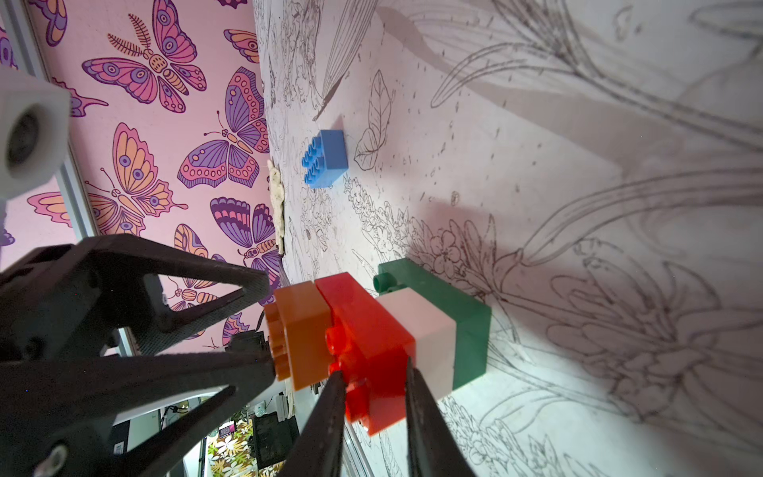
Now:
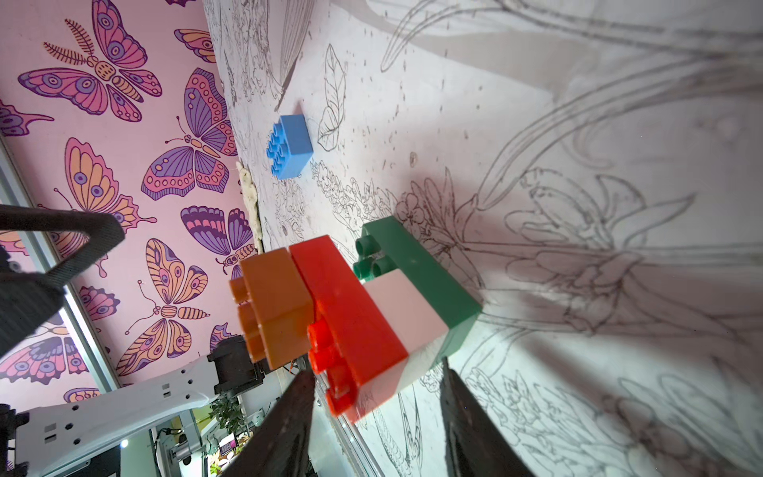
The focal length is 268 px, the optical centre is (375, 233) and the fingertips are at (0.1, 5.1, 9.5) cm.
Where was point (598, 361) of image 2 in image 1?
[644, 451]
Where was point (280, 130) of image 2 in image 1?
[319, 143]
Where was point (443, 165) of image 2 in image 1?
[488, 212]
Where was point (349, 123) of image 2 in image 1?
[389, 148]
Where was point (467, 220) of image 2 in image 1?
[508, 272]
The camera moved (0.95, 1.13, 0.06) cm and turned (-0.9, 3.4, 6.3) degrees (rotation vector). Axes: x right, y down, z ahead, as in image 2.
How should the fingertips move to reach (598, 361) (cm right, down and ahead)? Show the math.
In image 1: (644, 451)
Lens distortion: small, but non-square pixels can throw off triangulation
Estimated depth: about 7.6 cm
Right of the camera: about 6.4 cm
Down from the camera: about 3.4 cm
Offset = (right, down, depth) - fingertips = (6.4, 3.4, 7.6) - (0.1, 5.1, 9.5) = (6.3, -1.7, -1.9) cm
Would closing now pinch that exact spot? no
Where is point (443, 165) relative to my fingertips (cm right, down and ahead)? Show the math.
In image 1: (488, 212)
Lens distortion: small, but non-square pixels can throw off triangulation
Estimated depth: about 10.7 cm
Right of the camera: about 2.7 cm
Down from the camera: about -2.5 cm
Offset = (right, down, depth) - fingertips = (2.7, -2.5, 10.7) - (0.1, 5.1, 9.5) = (2.6, -7.6, 1.2) cm
Would closing now pinch that exact spot? no
